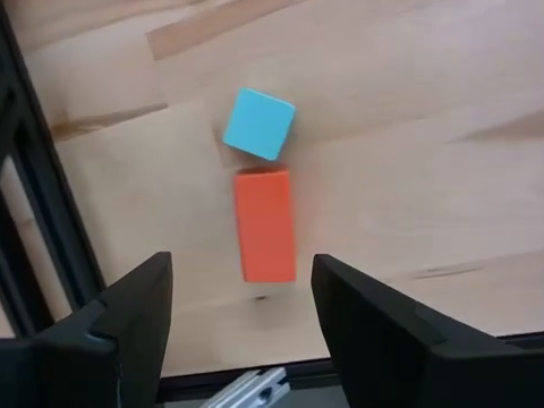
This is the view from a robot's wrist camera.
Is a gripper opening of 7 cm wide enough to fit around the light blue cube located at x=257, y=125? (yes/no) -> Yes.
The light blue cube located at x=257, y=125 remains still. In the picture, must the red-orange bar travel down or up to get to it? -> Up.
